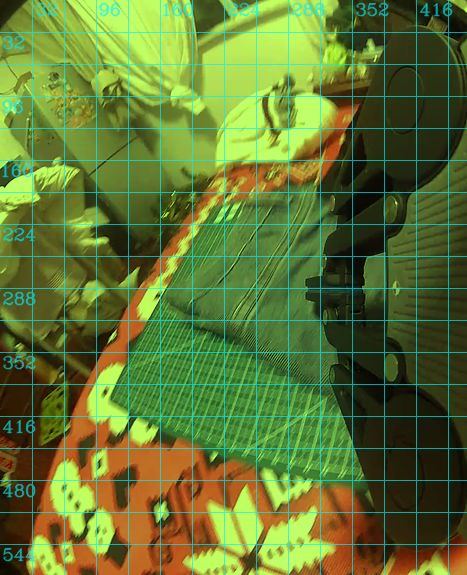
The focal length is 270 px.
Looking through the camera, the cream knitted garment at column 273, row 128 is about 36.3 cm away.
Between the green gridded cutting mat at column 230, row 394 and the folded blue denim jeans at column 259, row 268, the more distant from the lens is the folded blue denim jeans.
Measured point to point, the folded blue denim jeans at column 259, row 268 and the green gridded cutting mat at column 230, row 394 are 9.5 cm apart.
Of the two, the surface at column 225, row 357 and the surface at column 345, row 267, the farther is the surface at column 225, row 357.
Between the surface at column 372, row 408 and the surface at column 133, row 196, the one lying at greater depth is the surface at column 133, row 196.
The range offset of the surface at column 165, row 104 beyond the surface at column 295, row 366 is 114.7 cm.
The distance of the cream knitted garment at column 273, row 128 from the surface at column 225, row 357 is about 34.8 cm.
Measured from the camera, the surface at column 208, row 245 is 31.2 cm away.
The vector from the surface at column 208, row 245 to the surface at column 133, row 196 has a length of 145.4 cm.
